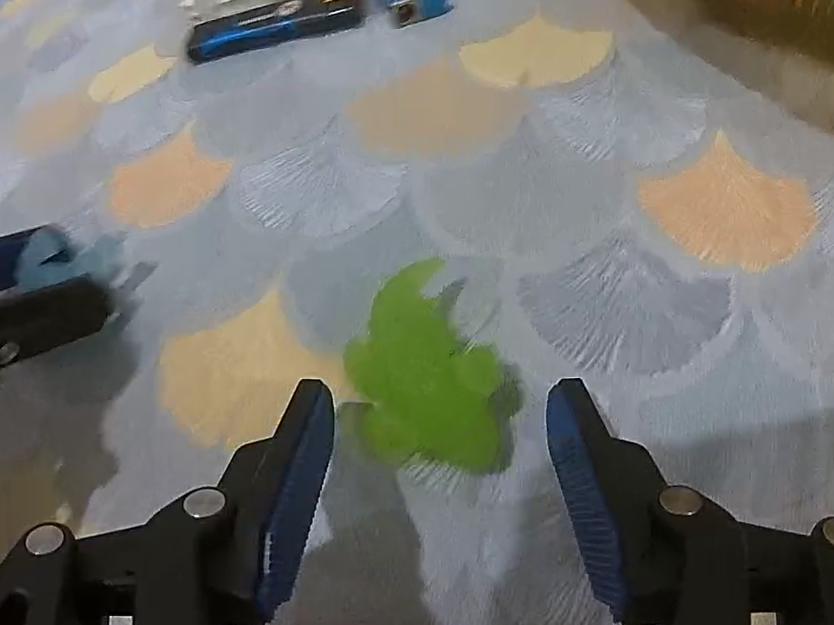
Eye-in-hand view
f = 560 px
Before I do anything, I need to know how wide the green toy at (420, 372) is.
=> About 36 millimetres.
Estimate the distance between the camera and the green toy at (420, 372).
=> About 132 millimetres.
